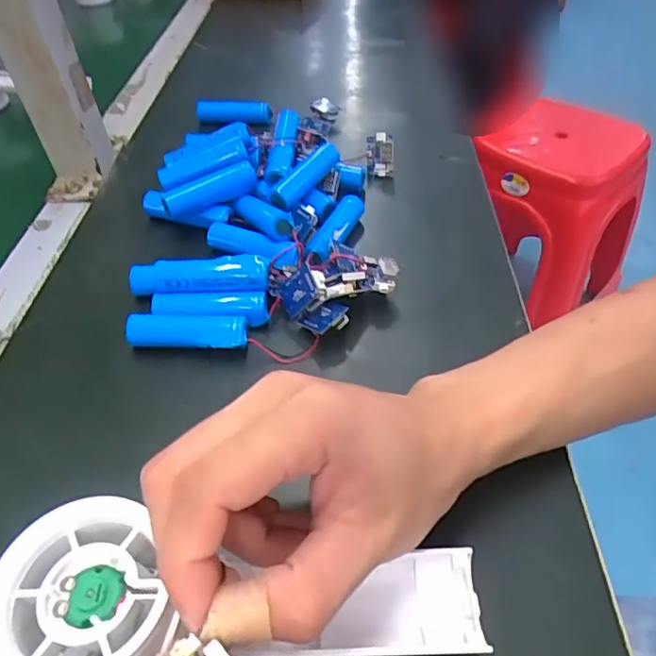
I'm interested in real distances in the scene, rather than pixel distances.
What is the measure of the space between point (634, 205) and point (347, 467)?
1127 mm

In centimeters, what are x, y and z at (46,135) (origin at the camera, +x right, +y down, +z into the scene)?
(-21.3, -14.6, 41.6)

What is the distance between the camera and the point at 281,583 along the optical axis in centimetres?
15.5

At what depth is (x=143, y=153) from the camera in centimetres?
46.8

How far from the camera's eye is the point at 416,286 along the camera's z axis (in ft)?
1.163

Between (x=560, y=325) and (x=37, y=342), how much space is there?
0.295 m

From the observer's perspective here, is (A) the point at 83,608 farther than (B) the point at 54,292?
No

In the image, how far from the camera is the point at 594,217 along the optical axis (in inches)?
41.12

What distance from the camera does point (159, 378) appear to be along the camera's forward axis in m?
0.301

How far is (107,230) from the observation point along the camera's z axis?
0.403 meters

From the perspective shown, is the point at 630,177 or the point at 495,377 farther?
the point at 630,177

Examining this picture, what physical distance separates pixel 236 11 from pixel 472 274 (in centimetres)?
62.0

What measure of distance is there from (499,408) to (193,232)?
25.3 cm

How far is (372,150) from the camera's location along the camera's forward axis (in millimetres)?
432

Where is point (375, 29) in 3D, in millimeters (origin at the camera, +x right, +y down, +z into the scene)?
(79, -498, 916)

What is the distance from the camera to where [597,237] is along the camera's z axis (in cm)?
110.3

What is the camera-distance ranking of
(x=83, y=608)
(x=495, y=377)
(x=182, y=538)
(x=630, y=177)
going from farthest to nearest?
(x=630, y=177) → (x=495, y=377) → (x=83, y=608) → (x=182, y=538)

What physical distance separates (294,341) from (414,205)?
161 mm

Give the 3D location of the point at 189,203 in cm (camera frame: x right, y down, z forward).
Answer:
(-9.3, -8.4, 37.0)

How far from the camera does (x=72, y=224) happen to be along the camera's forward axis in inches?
15.82

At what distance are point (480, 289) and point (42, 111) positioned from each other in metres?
0.338

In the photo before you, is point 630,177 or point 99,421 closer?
point 99,421

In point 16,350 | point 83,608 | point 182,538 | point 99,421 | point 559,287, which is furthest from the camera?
point 559,287
